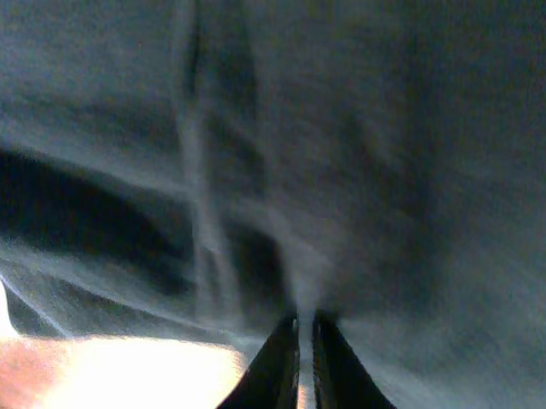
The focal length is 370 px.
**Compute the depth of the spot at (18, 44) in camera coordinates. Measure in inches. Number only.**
4

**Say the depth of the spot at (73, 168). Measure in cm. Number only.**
11

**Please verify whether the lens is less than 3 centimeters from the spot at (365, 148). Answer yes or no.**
no

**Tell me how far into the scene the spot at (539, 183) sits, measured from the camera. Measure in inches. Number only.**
3

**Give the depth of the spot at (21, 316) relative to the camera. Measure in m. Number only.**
0.14

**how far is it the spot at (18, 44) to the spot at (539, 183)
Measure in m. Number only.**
0.12

